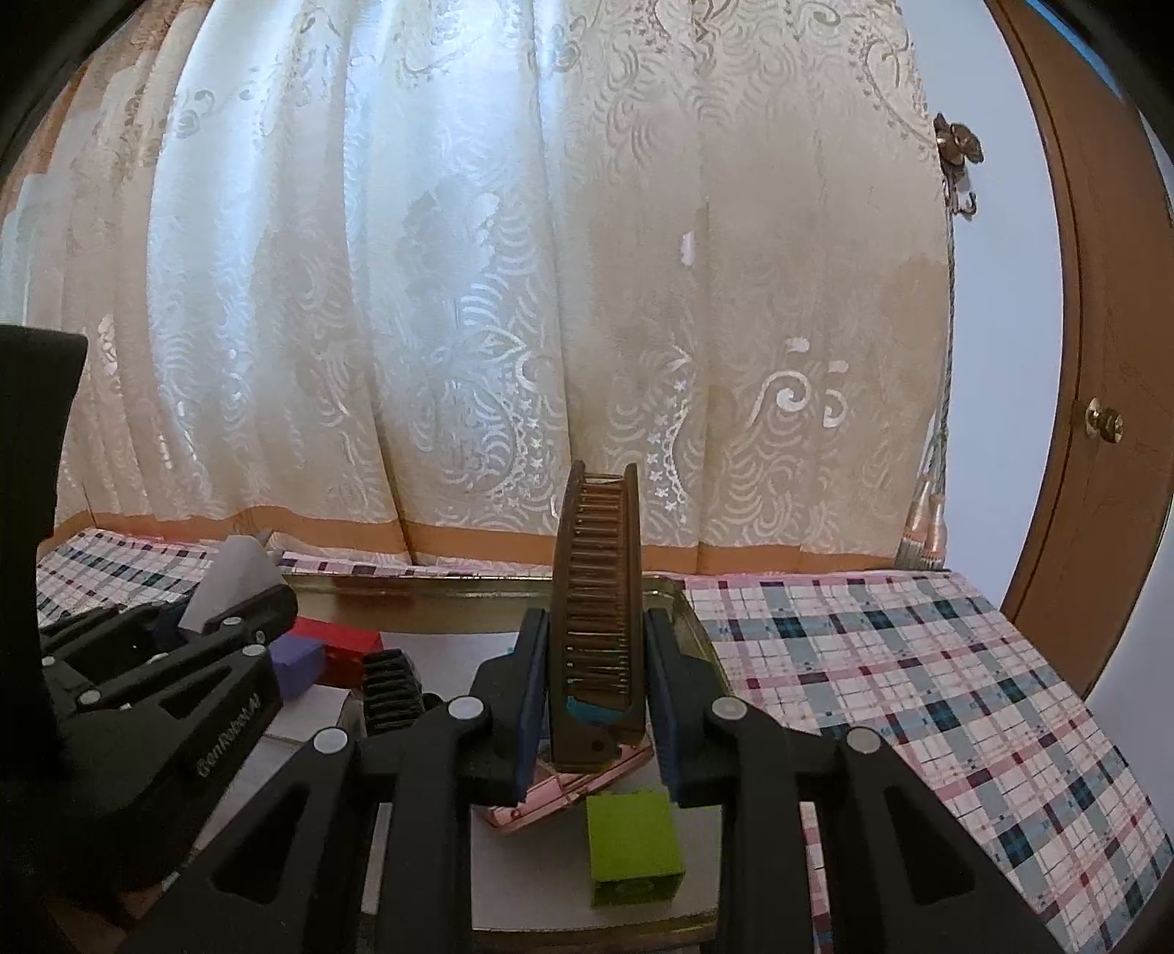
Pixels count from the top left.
1. When shrinking the frame from the right edge only, which survives the crop longest, the red block near column 348, row 643 or the brown folding comb?
the red block
2. If a wiper moved rightward across the whole photo, which would it pass later, the brown folding comb or the red block near column 348, row 643?
the brown folding comb
